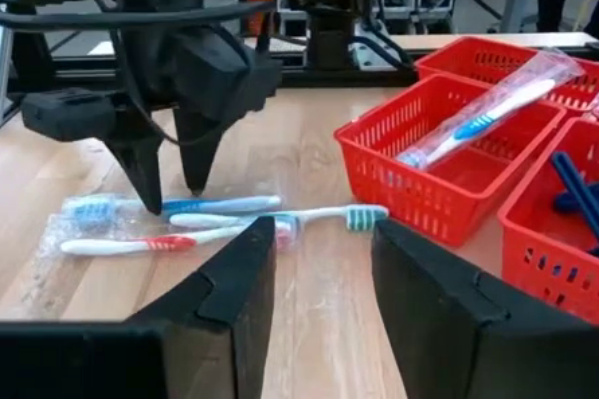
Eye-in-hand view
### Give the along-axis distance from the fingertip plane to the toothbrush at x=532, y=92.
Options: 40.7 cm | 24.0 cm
24.0 cm

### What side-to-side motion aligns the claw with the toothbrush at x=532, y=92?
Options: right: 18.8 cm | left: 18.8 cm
right: 18.8 cm

